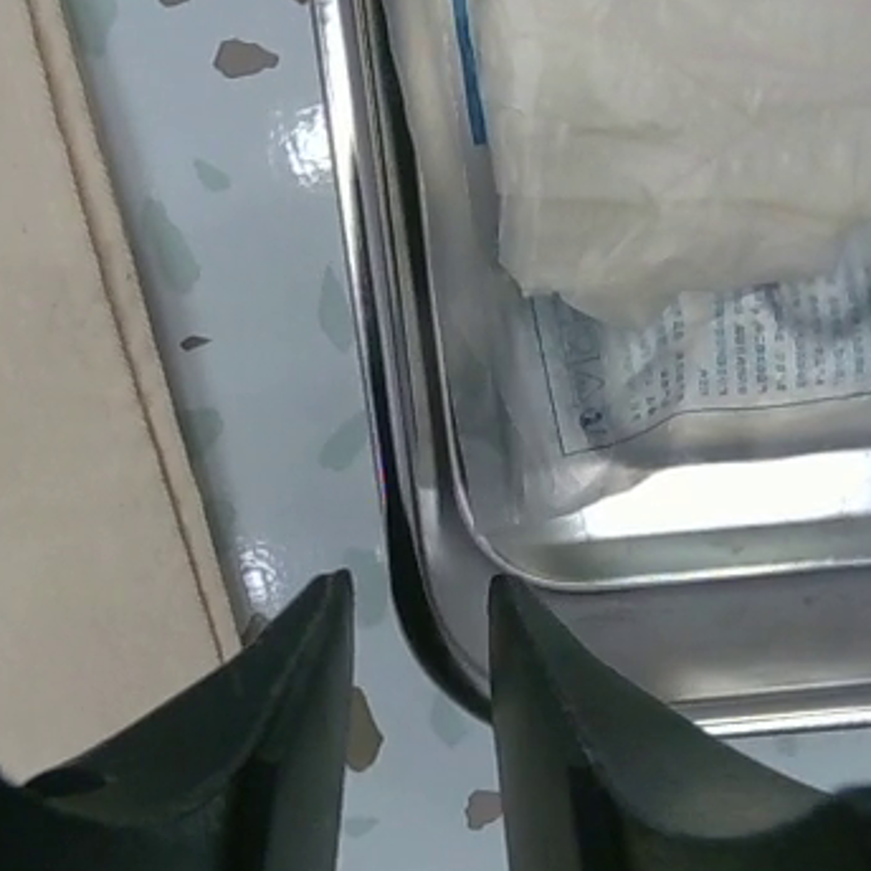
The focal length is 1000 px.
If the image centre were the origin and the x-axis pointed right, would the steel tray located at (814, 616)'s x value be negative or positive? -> positive
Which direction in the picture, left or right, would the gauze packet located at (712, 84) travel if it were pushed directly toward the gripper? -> left
